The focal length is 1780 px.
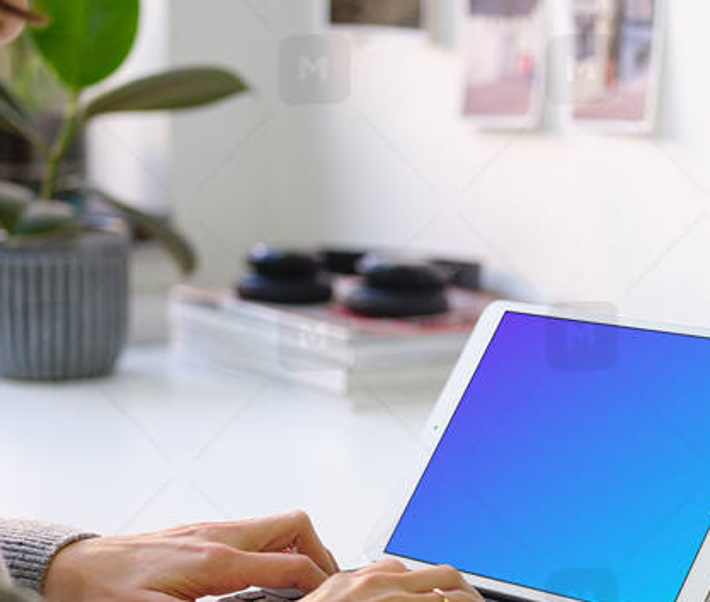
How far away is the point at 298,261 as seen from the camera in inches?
69.5

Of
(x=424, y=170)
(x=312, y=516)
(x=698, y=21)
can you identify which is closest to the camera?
(x=312, y=516)

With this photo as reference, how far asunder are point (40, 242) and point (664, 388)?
87 centimetres

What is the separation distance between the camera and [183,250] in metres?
1.81

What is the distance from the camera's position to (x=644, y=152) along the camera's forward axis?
5.27ft

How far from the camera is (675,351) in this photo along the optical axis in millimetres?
1026

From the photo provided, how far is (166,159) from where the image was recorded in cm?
209

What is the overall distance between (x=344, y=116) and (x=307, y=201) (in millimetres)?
129

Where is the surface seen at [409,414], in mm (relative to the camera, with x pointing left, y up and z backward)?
(-48, -99, -1555)

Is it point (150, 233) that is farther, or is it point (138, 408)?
point (150, 233)

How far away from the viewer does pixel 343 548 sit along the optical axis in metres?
1.13

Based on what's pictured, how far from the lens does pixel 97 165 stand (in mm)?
2242

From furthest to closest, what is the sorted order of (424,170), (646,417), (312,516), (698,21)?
(424,170) → (698,21) → (312,516) → (646,417)

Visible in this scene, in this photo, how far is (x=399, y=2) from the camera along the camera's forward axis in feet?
6.33

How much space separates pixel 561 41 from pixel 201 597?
865 millimetres

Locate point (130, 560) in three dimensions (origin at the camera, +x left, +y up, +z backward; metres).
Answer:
(0.12, -0.14, -1.00)

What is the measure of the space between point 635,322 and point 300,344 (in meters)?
0.66

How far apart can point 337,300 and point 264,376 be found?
0.41 ft

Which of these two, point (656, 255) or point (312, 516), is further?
point (656, 255)

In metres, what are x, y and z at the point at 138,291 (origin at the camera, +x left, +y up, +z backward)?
(0.25, 0.01, -2.08)

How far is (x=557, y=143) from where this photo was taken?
67.6 inches

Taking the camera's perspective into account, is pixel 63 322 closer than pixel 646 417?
No

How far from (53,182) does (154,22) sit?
337 mm
